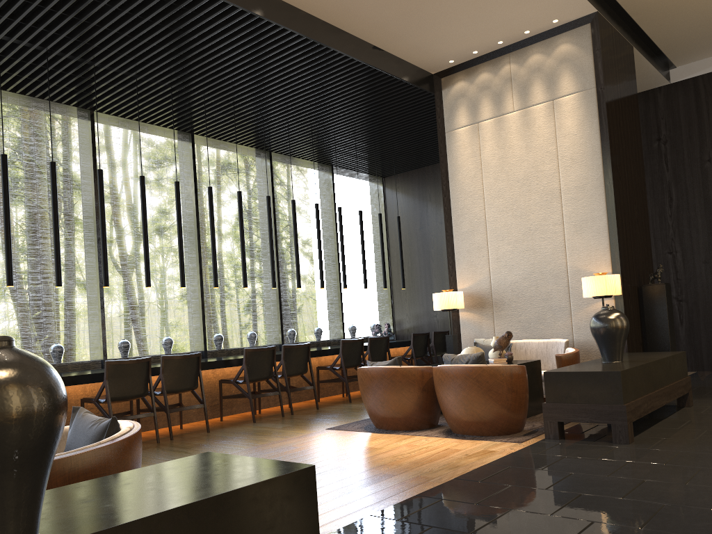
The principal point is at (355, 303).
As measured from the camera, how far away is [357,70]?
7.12 meters

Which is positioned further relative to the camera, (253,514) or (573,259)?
(573,259)

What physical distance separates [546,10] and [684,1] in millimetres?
1767

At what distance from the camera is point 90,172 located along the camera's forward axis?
777cm

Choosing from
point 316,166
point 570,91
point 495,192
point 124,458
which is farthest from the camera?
point 316,166

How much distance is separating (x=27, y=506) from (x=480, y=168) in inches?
274

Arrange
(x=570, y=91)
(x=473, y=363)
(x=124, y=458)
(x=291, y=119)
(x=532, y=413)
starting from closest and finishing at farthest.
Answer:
1. (x=124, y=458)
2. (x=473, y=363)
3. (x=532, y=413)
4. (x=570, y=91)
5. (x=291, y=119)

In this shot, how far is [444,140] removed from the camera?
312 inches

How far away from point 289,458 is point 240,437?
1328 mm

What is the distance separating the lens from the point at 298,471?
1.95 m

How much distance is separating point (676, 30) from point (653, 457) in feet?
20.3

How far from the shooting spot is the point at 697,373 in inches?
334

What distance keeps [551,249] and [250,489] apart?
593cm

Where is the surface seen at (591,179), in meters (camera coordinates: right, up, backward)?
(2.57, 1.36, -6.73)

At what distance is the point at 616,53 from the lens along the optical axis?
702cm

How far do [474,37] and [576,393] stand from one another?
14.7 ft

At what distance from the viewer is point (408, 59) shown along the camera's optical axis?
751cm

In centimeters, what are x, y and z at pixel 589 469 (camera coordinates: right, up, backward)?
(141, -100, -372)

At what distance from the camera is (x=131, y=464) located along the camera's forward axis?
99.8 inches

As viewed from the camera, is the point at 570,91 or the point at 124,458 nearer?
the point at 124,458

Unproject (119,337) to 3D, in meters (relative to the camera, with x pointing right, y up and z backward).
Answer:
(-3.03, -0.44, -7.90)

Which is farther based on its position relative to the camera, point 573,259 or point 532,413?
point 573,259

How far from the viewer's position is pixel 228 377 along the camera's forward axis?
24.9 feet
